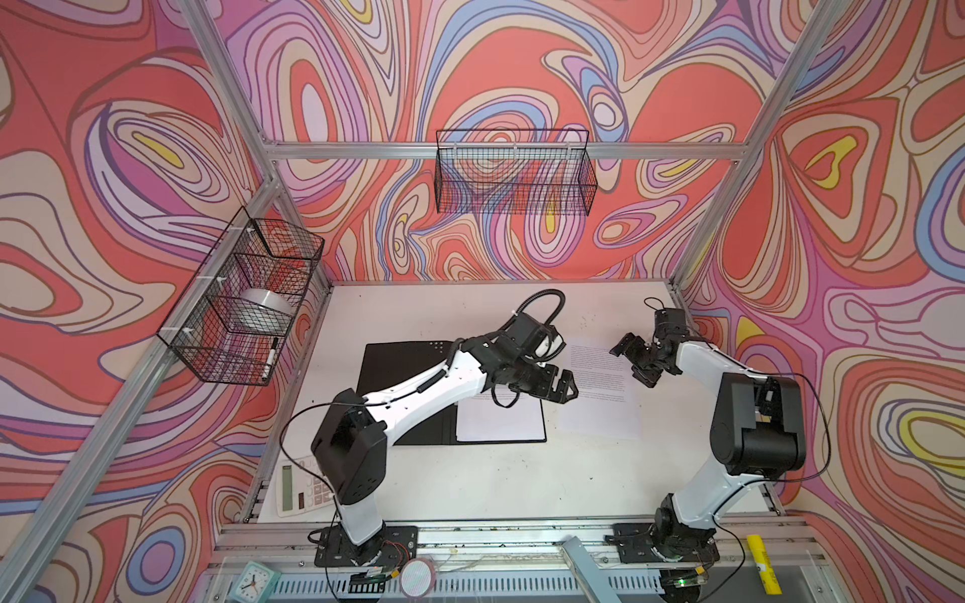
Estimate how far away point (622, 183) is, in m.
1.024
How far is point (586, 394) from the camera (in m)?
0.981
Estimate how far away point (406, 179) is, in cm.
100.3
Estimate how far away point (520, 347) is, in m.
0.626
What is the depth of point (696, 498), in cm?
60.5
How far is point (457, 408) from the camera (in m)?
0.937
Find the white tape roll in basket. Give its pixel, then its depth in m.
(269, 299), 0.739 m
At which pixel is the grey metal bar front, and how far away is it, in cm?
(576, 551), 71.2 cm
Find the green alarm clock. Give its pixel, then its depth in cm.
(261, 580), 69.0 cm
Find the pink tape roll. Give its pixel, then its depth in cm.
(414, 571), 67.4 cm
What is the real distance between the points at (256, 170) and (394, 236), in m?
0.382
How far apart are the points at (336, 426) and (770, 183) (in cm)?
105.5
